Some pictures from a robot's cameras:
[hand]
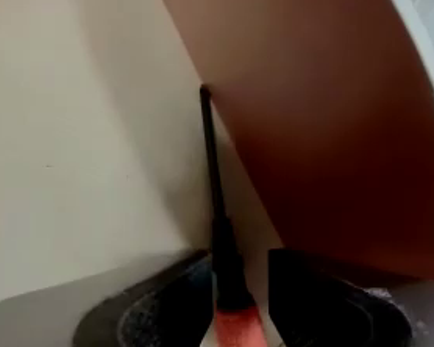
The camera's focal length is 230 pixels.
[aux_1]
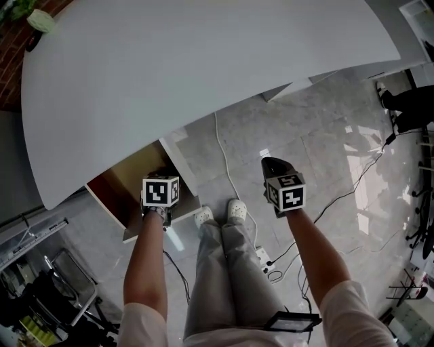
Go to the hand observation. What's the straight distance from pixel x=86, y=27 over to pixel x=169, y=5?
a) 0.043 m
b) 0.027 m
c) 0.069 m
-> a
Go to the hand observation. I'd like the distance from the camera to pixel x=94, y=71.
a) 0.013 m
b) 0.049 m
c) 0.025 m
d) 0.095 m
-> d
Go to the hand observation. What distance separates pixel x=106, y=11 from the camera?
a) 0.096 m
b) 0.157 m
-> a
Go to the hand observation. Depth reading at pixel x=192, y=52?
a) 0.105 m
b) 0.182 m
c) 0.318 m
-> a
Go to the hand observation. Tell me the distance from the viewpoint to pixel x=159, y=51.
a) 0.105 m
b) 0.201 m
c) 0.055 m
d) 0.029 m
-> a
